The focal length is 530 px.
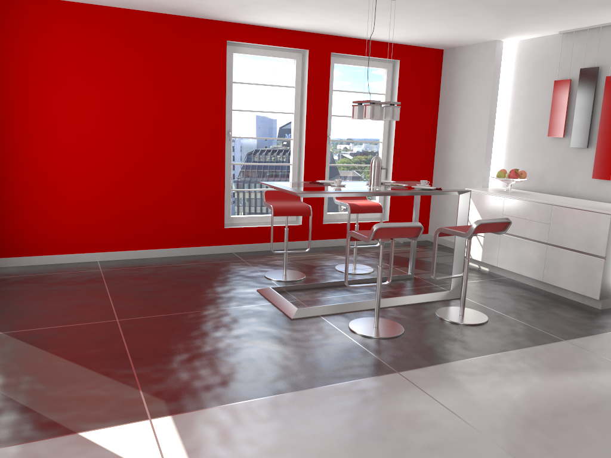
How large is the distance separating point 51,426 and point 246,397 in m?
0.97

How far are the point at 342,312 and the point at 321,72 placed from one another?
10.8 ft

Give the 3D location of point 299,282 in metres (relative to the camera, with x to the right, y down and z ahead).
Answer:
(-0.06, 0.53, 5.15)

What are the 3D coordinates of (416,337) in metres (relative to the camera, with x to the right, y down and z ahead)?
(0.81, 0.80, 3.89)

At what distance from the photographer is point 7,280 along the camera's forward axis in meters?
4.85

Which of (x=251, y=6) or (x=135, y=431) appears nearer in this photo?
(x=135, y=431)

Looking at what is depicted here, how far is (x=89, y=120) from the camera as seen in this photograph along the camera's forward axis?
5387 mm

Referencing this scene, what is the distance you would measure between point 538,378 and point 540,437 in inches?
28.0

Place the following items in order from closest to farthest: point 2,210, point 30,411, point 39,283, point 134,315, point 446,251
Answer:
point 30,411
point 134,315
point 39,283
point 2,210
point 446,251

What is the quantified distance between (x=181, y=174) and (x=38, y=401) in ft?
11.3

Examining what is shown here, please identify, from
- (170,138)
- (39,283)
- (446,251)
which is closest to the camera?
(39,283)

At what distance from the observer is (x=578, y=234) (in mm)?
4822

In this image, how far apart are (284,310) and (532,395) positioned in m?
1.95

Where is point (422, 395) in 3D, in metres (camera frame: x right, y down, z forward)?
(0.67, 0.95, 3.02)

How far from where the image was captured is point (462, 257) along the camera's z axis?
480 centimetres

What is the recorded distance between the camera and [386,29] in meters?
5.87

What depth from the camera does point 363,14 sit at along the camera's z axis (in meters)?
5.16

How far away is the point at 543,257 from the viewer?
5.18 metres

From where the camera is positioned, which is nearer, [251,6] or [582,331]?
[582,331]

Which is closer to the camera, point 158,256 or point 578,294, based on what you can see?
point 578,294

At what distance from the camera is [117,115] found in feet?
18.0

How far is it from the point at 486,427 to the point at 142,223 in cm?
425

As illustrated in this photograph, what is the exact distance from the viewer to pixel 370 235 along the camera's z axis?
366 cm
